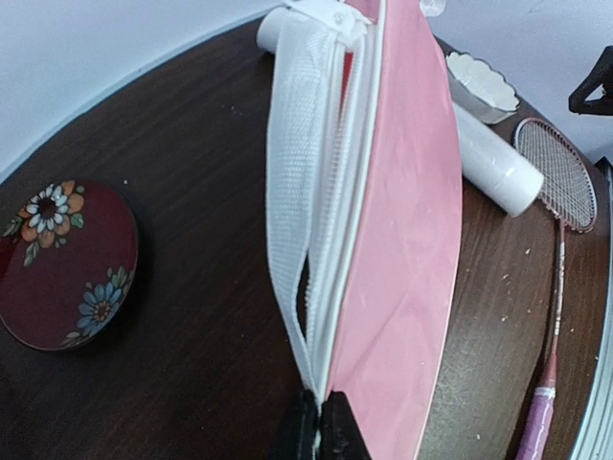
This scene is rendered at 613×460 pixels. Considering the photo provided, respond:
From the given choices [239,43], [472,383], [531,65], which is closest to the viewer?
[472,383]

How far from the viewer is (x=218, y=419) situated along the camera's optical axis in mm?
208

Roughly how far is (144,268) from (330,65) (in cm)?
23.1

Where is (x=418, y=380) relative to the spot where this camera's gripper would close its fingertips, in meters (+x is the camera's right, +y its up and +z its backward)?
(0.084, -0.064, -0.148)

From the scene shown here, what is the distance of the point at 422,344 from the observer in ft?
0.833

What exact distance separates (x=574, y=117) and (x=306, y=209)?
0.729 meters

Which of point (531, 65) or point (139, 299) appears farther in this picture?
point (531, 65)

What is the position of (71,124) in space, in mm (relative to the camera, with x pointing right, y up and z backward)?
(-289, 137, -291)

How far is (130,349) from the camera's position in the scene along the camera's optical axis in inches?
8.46

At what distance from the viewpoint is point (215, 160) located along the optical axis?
30.3cm

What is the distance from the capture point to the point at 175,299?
0.240 metres

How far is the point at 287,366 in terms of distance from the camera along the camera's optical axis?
235 mm

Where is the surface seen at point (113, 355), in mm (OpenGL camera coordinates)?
(-159, -91, -209)

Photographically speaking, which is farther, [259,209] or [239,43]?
[239,43]

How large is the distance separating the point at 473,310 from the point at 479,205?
0.432 feet

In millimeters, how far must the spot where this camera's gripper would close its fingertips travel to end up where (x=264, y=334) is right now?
157

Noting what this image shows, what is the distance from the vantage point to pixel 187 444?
0.637 feet

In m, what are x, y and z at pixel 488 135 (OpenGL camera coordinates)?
(0.194, 0.117, -0.314)

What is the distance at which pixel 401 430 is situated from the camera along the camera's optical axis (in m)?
0.217

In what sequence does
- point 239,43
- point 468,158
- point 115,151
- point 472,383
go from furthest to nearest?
point 239,43
point 468,158
point 115,151
point 472,383

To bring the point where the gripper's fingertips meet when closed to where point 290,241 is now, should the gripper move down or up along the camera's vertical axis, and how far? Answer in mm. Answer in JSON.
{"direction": "up", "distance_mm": 52}

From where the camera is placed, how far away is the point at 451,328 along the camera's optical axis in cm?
27.4

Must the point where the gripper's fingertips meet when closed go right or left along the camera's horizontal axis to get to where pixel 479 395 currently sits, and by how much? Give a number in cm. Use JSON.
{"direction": "right", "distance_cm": 15.2}

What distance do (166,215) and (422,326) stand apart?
0.246 m

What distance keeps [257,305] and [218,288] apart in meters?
0.034

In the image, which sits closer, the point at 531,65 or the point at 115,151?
the point at 115,151

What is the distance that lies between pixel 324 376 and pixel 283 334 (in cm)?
17.1
